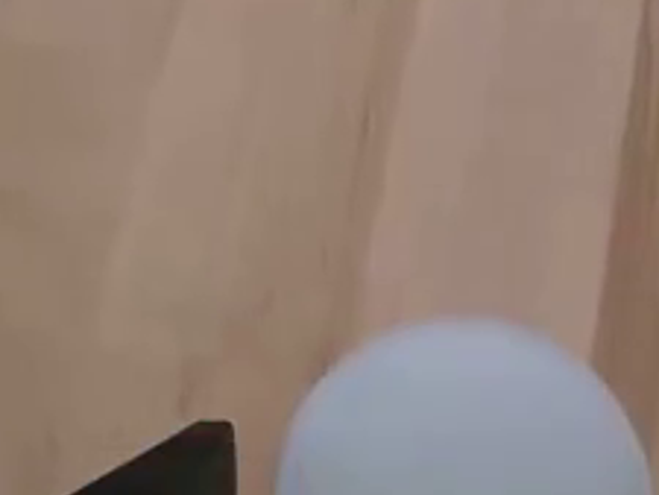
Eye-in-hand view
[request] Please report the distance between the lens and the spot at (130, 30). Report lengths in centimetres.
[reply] Roughly 19.3 centimetres
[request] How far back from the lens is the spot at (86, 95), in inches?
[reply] Roughly 7.4 inches
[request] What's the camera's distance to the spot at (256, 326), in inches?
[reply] Roughly 7.0 inches
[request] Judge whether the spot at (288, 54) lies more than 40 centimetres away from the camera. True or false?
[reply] False
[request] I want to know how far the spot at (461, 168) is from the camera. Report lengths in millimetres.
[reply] Roughly 186 millimetres
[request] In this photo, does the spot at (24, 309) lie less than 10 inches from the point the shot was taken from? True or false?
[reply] True
